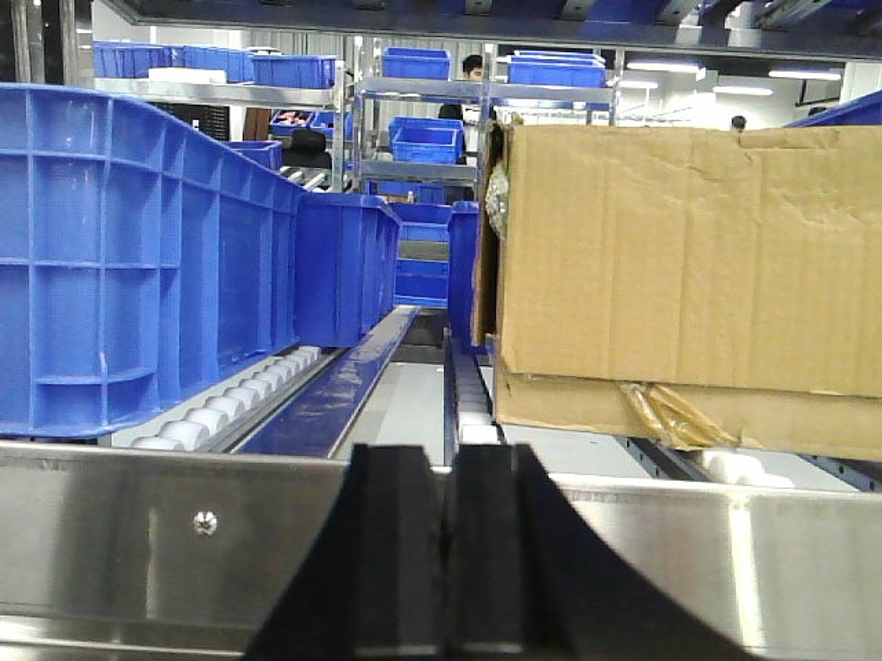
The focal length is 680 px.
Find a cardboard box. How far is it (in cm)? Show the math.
Position in the image: (675, 276)
Edge pixels: (677, 446), (679, 129)
Size in pixels = sqrt((679 - 677)**2 + (446 - 129)**2) = 317 px
Real size ~ 18.9 cm
Depth = focal length * real size / size in pixels = 680 * 18.9 / 317 = 40.5 cm
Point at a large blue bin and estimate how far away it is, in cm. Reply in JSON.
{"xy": [124, 262], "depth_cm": 33.3}
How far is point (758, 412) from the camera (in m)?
0.411
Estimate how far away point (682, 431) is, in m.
0.414
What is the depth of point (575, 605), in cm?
7.3
